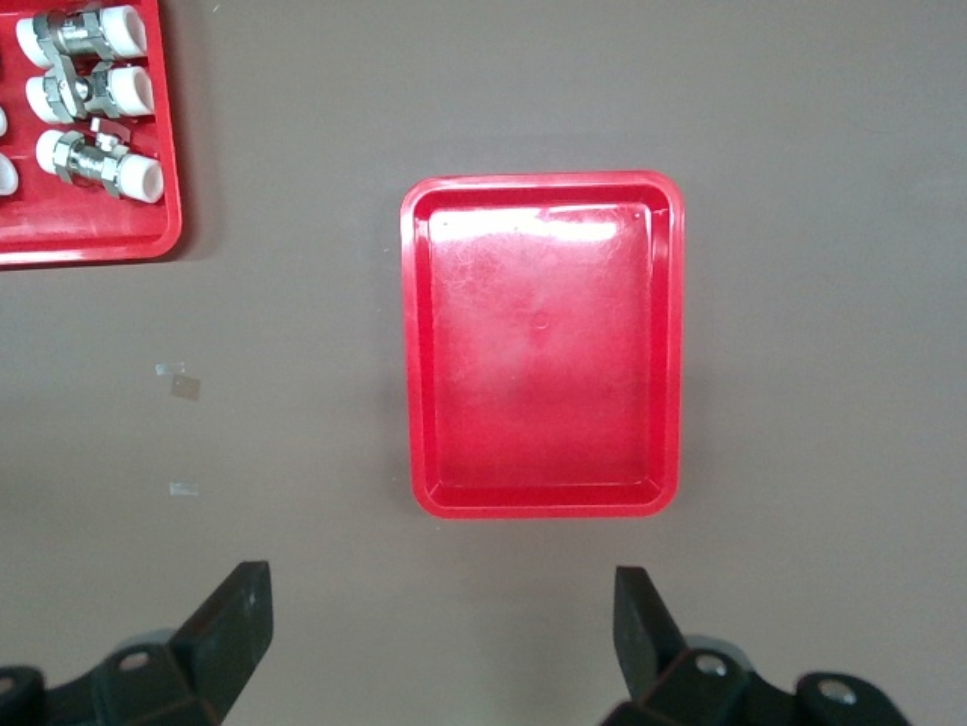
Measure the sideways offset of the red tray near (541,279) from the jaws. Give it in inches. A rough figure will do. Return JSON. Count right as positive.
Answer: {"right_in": 3}
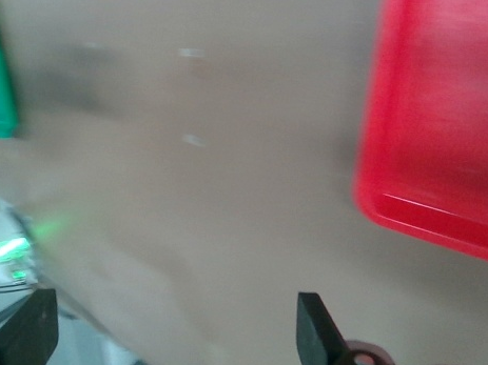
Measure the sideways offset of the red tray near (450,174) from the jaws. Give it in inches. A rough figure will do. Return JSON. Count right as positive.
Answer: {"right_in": 10}
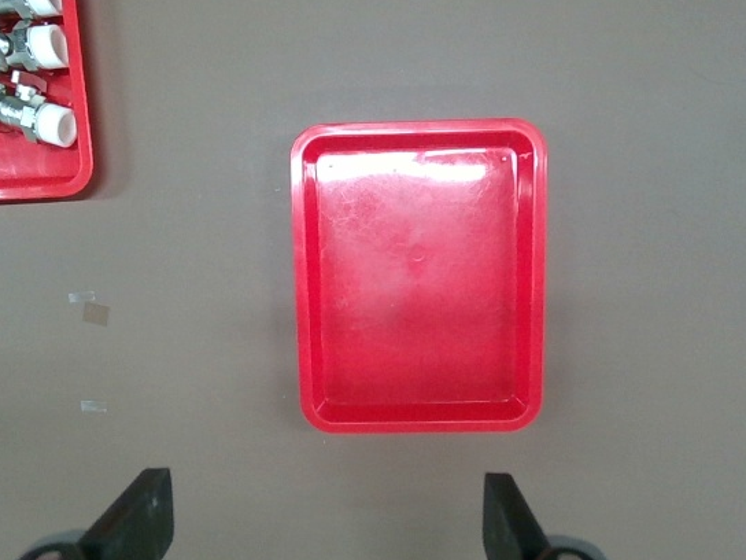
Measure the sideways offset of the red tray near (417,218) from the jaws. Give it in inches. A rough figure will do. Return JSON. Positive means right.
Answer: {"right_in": 3}
